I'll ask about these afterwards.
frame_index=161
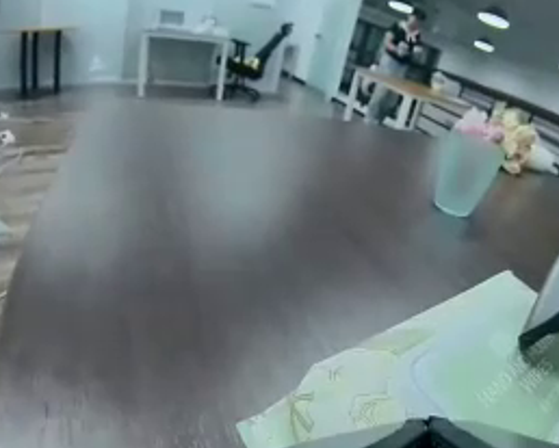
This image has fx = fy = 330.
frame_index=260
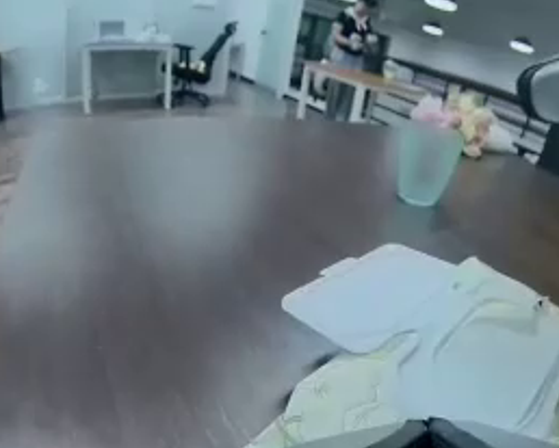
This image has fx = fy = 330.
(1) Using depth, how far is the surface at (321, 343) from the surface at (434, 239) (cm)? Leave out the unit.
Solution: 20
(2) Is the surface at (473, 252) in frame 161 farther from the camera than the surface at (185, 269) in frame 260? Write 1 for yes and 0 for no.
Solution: 1
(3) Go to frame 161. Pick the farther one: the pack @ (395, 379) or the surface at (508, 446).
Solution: pack @ (395, 379)
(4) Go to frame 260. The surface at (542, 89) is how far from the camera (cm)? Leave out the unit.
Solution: 10
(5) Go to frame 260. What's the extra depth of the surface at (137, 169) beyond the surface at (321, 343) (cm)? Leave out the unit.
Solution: 22
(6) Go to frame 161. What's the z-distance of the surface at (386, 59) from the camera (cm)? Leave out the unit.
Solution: 361
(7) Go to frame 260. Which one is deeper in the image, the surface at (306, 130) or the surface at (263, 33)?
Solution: surface at (263, 33)
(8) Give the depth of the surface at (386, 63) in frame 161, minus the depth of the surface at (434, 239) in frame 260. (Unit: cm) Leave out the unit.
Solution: 327
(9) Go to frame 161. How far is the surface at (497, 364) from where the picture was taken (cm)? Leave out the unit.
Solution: 11
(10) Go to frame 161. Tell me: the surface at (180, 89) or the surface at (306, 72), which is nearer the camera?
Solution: surface at (180, 89)
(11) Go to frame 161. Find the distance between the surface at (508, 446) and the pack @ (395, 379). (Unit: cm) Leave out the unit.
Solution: 5
